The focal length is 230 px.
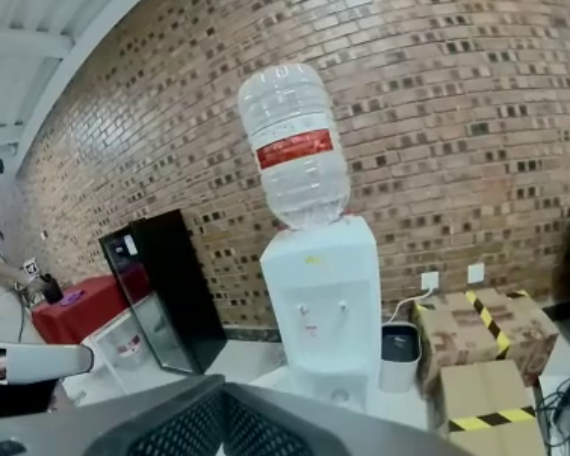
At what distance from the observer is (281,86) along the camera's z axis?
0.52 meters

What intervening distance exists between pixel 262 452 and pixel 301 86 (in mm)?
633

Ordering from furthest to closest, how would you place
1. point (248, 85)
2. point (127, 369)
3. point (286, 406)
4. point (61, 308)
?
point (127, 369), point (61, 308), point (248, 85), point (286, 406)

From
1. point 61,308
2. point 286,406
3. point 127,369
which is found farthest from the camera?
point 127,369

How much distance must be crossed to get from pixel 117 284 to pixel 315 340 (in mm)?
1216

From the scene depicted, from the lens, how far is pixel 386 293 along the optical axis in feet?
3.79

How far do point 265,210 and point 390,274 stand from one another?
70.5cm

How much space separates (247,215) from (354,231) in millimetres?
738

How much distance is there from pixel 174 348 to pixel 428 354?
1289 mm

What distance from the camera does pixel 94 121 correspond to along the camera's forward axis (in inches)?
50.38

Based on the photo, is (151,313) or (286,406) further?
(151,313)

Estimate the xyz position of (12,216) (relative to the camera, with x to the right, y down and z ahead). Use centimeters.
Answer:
(-460.9, -44.7, 221.9)

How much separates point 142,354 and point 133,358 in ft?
0.26

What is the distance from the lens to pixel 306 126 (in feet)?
1.77

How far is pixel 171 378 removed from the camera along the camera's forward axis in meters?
1.15

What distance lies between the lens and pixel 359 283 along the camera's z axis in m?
0.56

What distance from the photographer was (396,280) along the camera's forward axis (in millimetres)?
1124

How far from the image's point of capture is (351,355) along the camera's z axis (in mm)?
649

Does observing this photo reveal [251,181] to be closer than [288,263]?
No

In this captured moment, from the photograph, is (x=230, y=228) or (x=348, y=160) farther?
(x=230, y=228)

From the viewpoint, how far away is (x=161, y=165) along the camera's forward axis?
1.26 metres

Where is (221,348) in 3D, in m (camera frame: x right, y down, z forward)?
(-0.412, 0.832, 1.389)

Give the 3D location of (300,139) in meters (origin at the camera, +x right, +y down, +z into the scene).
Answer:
(0.040, -0.208, 0.543)
